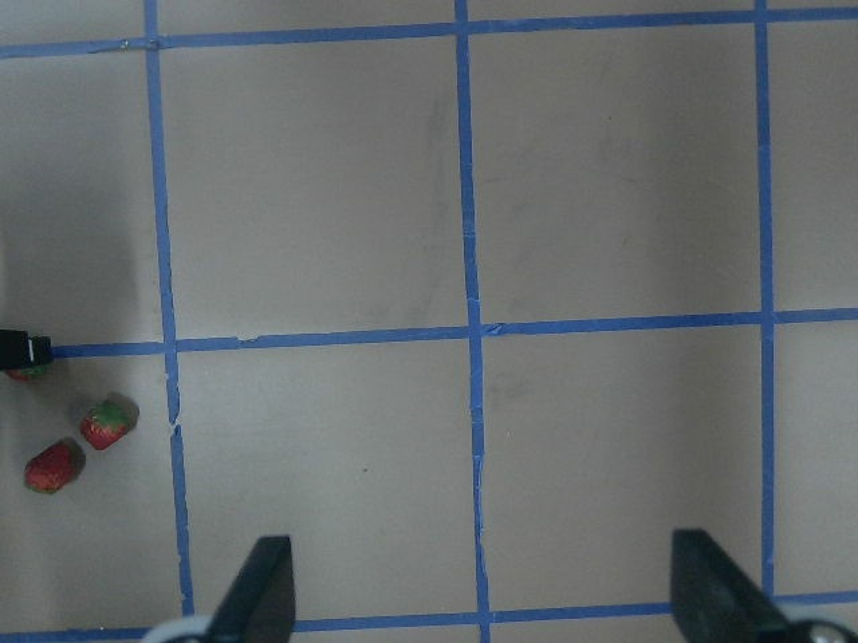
How far in front of the end effector tip, along its axis, is the small red strawberry located at (105, 422), in centimeters? Tell me briefly.
About 30.7 cm along the axis.
Does reaching the small red strawberry located at (105, 422) mean moving the hand left or right? Tell me briefly.
Looks like left.
